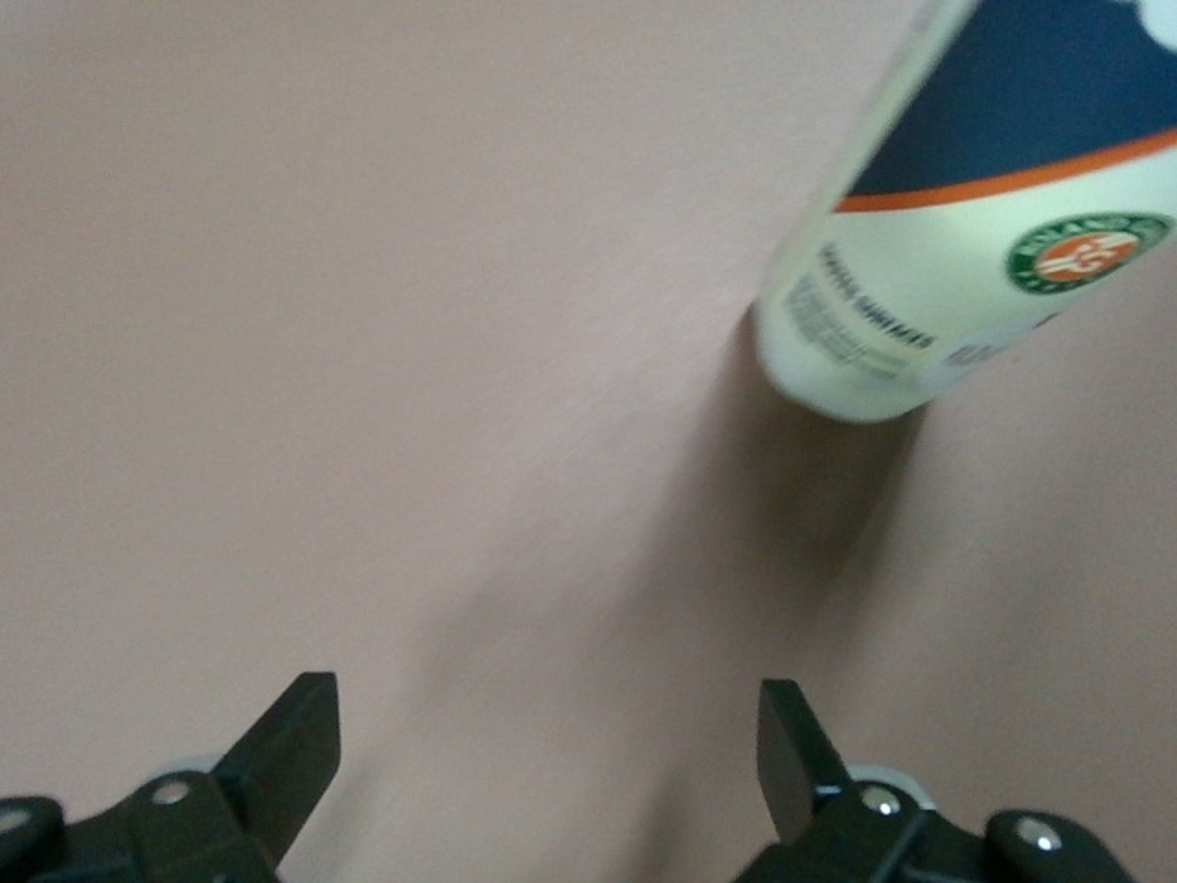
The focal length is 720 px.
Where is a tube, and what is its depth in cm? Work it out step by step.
Pixel: (957, 240)
Edges: (861, 124), (1110, 277)
Span in the image = √((1110 - 861)² + (277 - 124)²) = 292 px
Actual span ≈ 6.8 cm
Distance from the camera = focal length × actual span / span in the image = 720 × 6.8 / 292 = 16.8 cm
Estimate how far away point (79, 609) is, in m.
0.22
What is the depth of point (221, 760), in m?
0.11
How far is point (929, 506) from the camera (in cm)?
25.1
